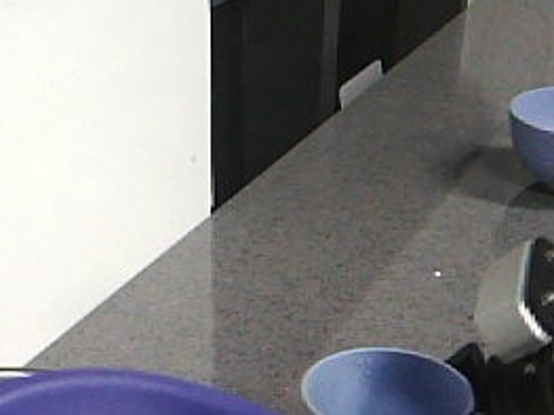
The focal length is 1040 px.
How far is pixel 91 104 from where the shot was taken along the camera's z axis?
29.04 inches

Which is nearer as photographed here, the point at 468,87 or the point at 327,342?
the point at 327,342

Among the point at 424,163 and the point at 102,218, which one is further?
the point at 424,163

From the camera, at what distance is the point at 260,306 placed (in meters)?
0.79

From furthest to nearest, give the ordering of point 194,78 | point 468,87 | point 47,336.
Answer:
point 468,87, point 194,78, point 47,336

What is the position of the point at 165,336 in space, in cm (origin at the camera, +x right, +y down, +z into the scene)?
(-8.1, 9.4, 75.0)

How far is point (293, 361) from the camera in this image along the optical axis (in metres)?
0.73

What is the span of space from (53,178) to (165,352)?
14.7 cm

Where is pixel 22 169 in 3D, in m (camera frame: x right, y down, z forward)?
(-0.168, -0.026, 0.674)

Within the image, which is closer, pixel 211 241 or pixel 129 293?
pixel 129 293

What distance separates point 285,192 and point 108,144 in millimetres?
259

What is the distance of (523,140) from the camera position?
3.211 feet

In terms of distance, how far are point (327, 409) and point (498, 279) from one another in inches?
4.14

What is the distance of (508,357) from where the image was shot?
1.673 ft

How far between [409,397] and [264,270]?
0.32 meters

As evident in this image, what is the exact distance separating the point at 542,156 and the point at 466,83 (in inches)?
13.70

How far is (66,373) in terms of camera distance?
4.76 inches

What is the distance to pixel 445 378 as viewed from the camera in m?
0.53

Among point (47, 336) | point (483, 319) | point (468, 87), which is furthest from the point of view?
point (468, 87)

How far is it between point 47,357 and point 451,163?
1.654 ft

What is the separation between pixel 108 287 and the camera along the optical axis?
0.81 metres

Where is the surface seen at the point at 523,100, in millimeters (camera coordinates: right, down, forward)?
(228, -100, 1021)

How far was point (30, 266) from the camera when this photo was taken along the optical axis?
70.2cm
